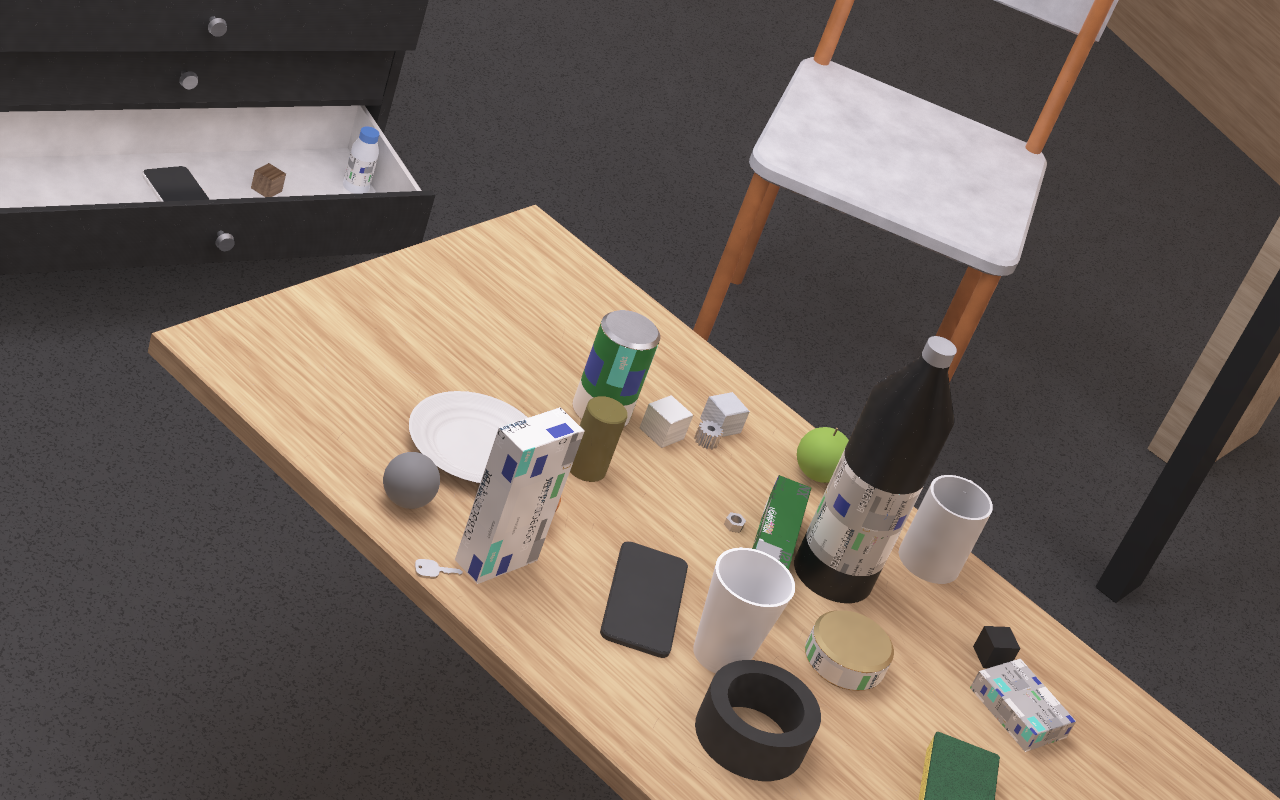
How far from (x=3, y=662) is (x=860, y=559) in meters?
1.139

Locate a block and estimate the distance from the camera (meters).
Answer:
(996,646), 2.231 meters

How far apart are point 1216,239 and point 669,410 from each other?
2.507 metres

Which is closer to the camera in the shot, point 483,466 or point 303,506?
point 483,466

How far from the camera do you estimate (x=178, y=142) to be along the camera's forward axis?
133.77 inches

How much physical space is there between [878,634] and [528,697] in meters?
0.375

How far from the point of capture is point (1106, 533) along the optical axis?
11.867 ft

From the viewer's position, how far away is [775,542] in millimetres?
2233

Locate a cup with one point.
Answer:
[741,606]

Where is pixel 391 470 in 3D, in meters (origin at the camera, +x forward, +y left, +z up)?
(2.147, 0.246, -0.070)

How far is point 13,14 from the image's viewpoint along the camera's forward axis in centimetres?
298.3

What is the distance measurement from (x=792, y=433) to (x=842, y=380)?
1.284 metres

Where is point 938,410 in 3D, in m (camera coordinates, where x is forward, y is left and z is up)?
(2.126, -0.292, -0.010)

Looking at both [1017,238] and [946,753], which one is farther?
[1017,238]

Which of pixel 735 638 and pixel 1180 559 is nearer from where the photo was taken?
pixel 735 638

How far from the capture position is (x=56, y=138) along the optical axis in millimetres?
3286

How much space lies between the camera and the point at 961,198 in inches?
133.49

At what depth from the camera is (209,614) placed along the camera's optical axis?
2.873m

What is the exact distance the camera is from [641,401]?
2430 mm
